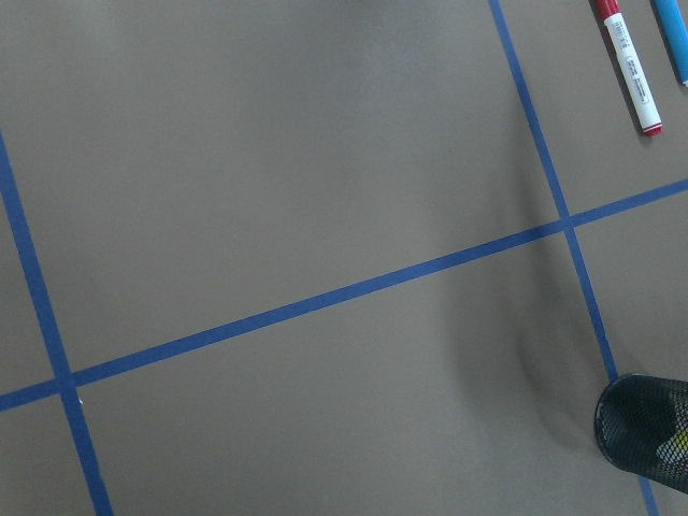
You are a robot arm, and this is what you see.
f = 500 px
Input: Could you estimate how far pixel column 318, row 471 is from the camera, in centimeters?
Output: Close to 36.0 cm.
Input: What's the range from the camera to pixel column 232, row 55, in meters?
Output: The camera is 0.371 m from pixel column 232, row 55.
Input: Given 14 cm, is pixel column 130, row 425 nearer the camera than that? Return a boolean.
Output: false
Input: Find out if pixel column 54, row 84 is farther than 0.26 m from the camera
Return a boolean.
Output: true
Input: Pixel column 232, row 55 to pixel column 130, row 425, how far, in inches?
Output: Looks like 10.7 in.
